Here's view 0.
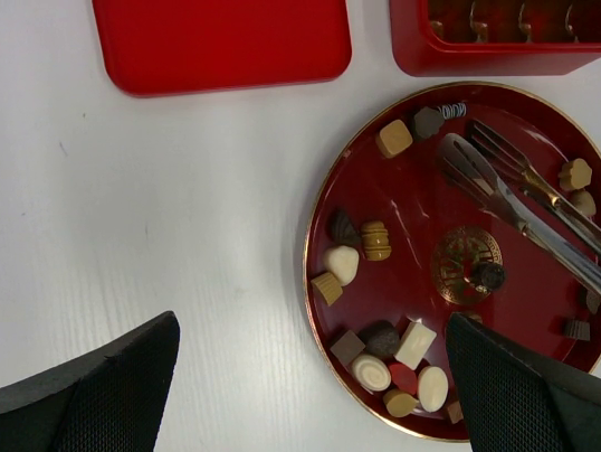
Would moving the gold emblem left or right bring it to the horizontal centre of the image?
left
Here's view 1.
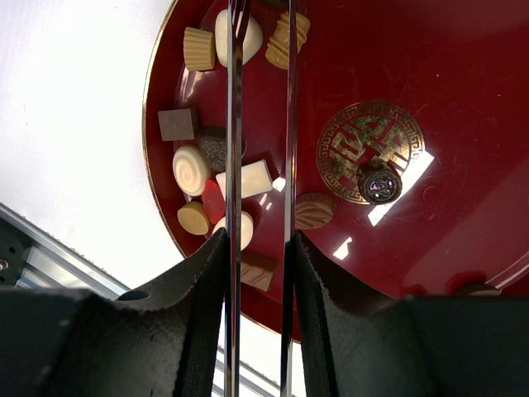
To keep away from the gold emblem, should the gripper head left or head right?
left
